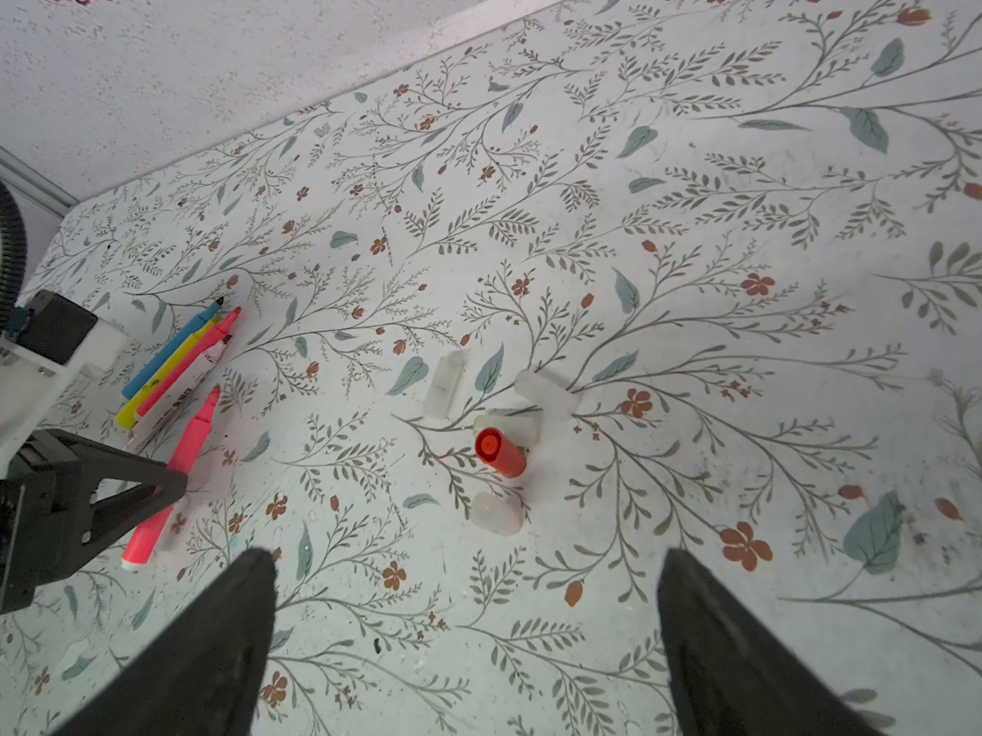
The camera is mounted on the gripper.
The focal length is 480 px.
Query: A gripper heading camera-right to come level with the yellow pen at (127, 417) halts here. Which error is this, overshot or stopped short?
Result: overshot
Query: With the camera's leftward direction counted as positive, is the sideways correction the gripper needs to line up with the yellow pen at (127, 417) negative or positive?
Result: positive
